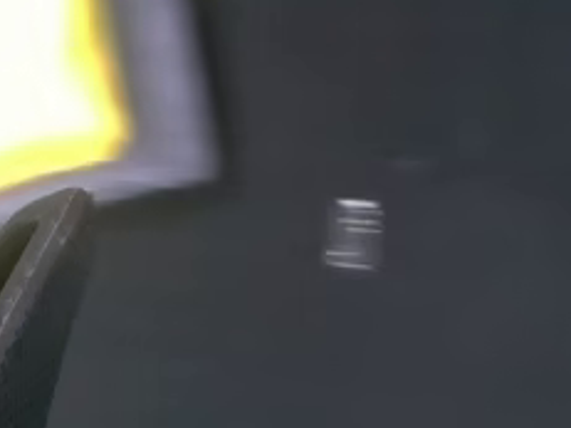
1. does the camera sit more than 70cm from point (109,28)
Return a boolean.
false
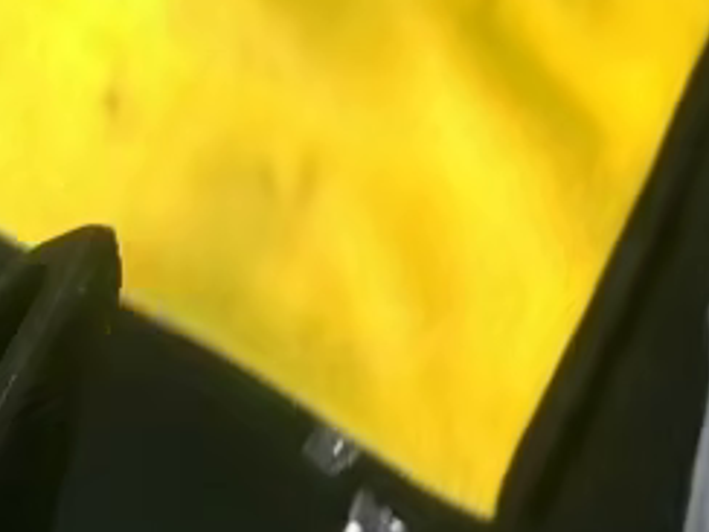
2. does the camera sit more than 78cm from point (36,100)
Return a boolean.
false
